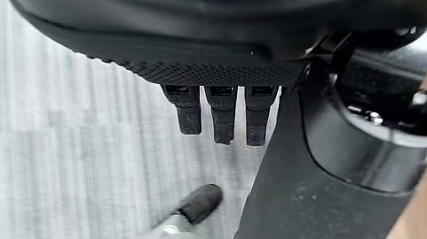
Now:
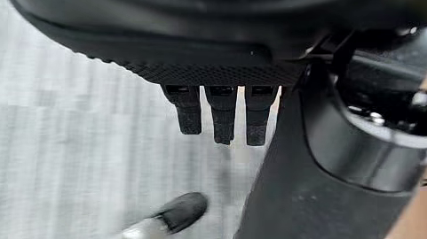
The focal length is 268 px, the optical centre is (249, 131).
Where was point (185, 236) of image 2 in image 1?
[207, 224]
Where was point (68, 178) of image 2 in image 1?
[91, 189]
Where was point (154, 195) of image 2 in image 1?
[171, 193]
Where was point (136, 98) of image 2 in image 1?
[137, 104]
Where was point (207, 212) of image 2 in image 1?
[222, 202]
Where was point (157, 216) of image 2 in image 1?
[177, 212]
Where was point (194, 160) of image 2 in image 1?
[204, 154]
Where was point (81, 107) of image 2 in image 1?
[88, 121]
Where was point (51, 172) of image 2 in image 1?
[75, 186]
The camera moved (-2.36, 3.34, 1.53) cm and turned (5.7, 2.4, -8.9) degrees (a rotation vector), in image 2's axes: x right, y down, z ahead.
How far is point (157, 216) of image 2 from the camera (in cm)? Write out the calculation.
Same point in image 1: (177, 212)
Lens distortion: small
With the camera's turn undone = (177, 212) rotated by (-5.7, -2.4, 8.9) degrees = (148, 230)
Disparity in y = 230 - 216 = 14 px
Pixels from centre = 230 - 131 = 99 px
Depth = (focal length * move down - pixels from centre * move ahead) / disparity = (268 * 3.34 - 99 * 1.53) / 14 = (895.12 - 151.47) / 14 = 743.65 / 14 = 53.1 cm
